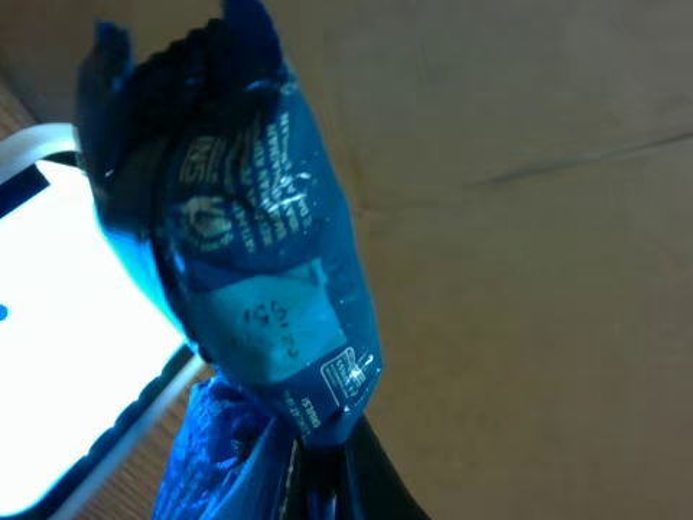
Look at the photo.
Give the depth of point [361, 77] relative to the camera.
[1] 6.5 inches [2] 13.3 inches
[1]
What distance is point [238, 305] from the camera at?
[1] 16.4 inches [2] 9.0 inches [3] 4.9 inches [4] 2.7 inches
[4]
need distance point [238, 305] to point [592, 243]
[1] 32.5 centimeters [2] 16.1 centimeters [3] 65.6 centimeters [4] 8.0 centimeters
[2]
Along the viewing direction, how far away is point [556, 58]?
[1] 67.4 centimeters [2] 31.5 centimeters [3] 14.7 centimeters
[3]
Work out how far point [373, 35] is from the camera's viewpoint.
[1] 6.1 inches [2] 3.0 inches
[1]
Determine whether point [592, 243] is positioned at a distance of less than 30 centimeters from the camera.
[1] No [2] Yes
[2]
